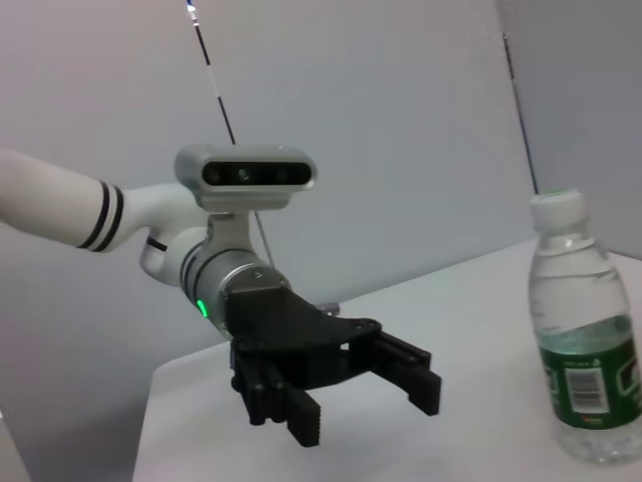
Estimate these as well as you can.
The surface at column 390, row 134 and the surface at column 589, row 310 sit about 507 millimetres from each other.
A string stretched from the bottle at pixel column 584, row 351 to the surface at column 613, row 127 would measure 402 millimetres.
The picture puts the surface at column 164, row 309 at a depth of 819 millimetres.
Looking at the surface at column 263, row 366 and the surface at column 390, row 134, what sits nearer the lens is the surface at column 263, row 366.
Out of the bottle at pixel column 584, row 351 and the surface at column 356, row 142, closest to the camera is the bottle at pixel column 584, row 351.
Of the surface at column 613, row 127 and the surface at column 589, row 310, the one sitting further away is the surface at column 613, row 127.
